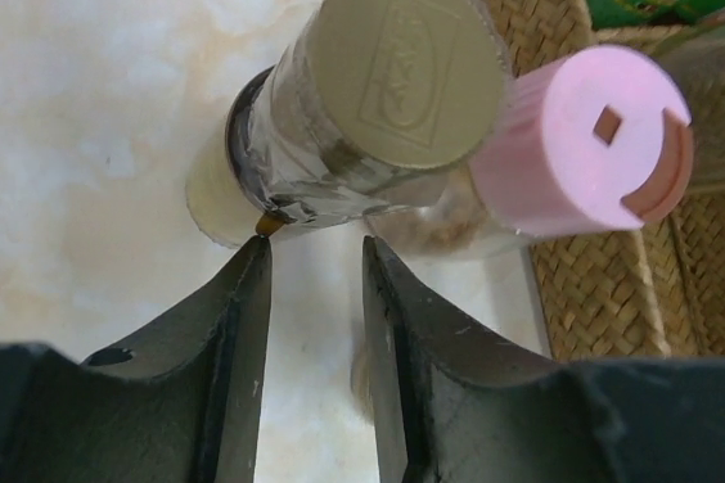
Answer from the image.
- gripper lateral delta to the woven tray at (693, 288): 7.0 inches to the right
- jaw tip to the pink-capped jar at (580, 170) distance: 2.7 inches
- gripper advance to level with the woven tray at (693, 288): 1.8 inches
